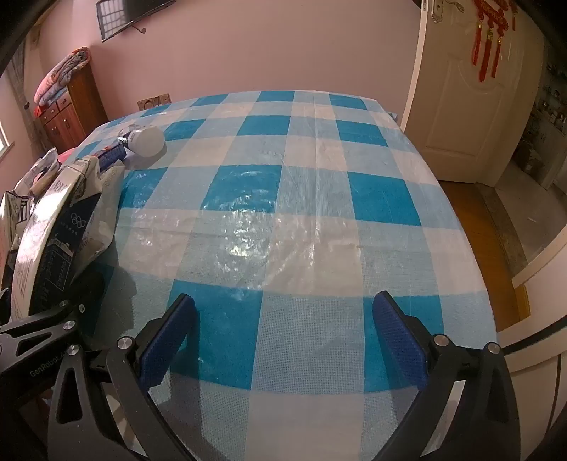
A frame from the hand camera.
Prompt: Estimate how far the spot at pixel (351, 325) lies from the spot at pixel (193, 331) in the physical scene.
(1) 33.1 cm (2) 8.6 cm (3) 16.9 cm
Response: 2

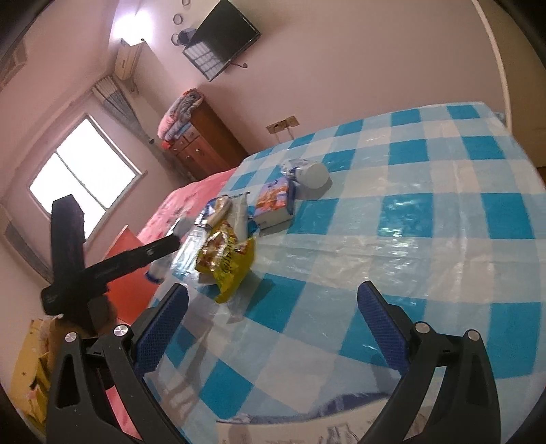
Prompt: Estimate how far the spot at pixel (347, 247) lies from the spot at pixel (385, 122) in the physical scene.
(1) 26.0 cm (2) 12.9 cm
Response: 1

